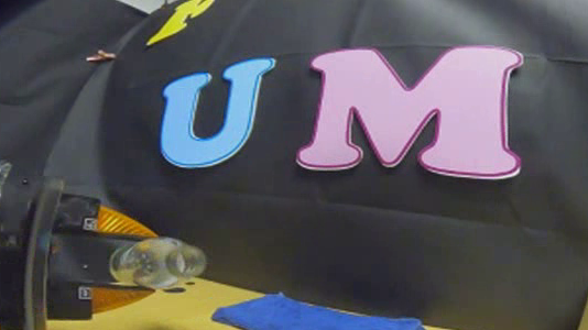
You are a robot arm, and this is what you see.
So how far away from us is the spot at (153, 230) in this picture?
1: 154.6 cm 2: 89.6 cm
2
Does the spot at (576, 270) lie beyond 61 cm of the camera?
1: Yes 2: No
2
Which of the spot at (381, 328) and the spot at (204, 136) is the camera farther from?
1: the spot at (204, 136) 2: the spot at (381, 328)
1
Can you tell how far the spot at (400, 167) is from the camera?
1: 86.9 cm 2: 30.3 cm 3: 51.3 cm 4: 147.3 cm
3
